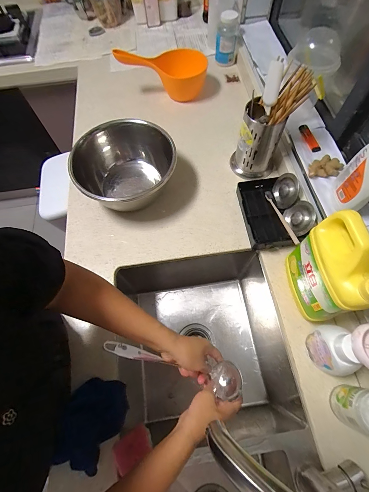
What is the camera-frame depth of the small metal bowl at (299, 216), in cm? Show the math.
Edge pixels: (288, 208), (306, 234)
True size across the view ≈ 7.4 cm
Apparent size = √((306 - 288)² + (234 - 208)²) = 32 px
Focal length ≈ 240 px
Distance = focal length × true size / apparent size = 240 × 7.4 / 32 = 55.5 cm
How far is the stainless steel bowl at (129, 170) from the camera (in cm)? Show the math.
Edge pixels: (67, 163), (176, 163)
True size across the view ≈ 27.9 cm
Apparent size = 176 - 67 = 109 px
Distance = focal length × true size / apparent size = 240 × 27.9 / 109 = 61.4 cm
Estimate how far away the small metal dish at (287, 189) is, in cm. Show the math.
Edge pixels: (284, 173), (284, 210)
True size across the view ≈ 9.0 cm
Apparent size = 210 - 173 = 37 px
Distance = focal length × true size / apparent size = 240 × 9.0 / 37 = 58.4 cm
